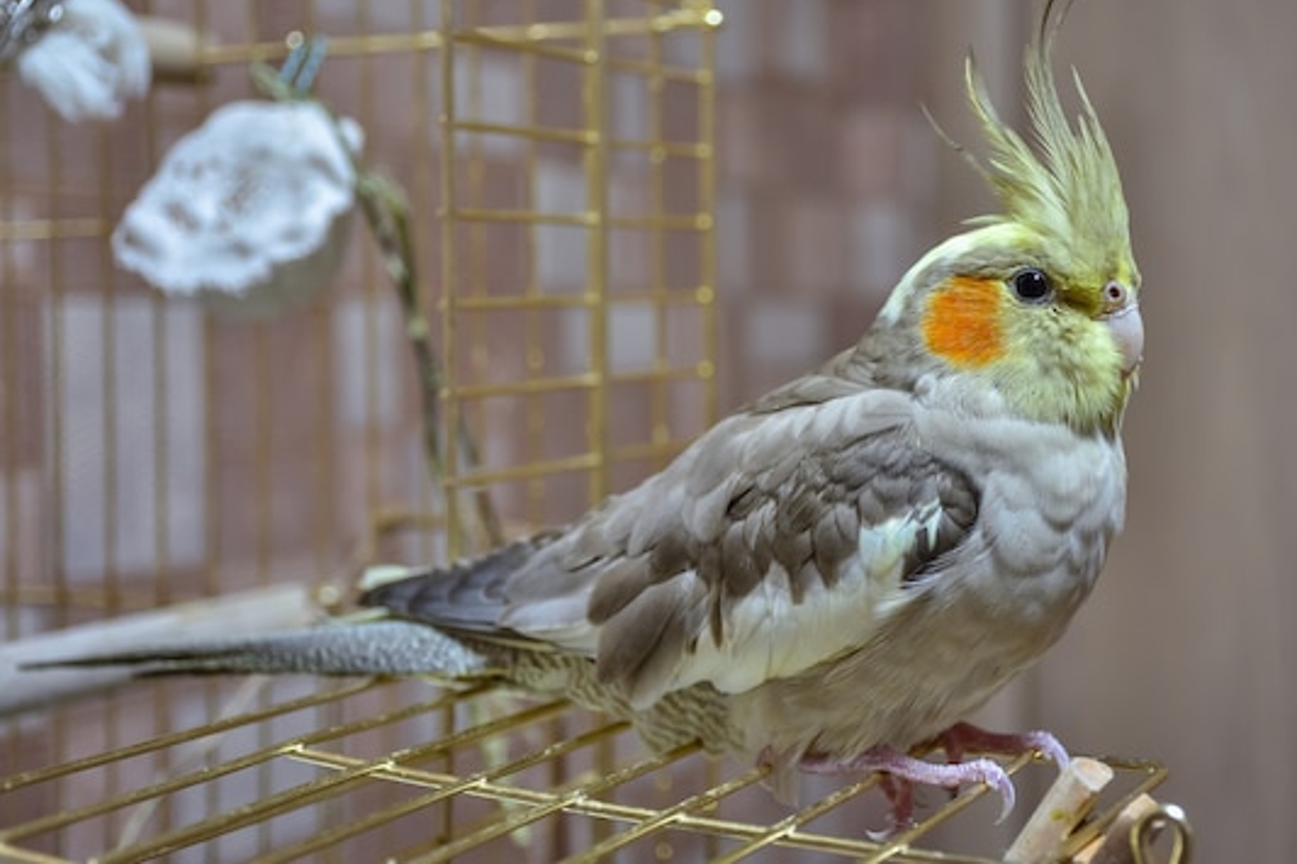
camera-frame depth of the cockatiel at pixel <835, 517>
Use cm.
42 centimeters
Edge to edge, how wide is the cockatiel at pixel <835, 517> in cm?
9 centimeters
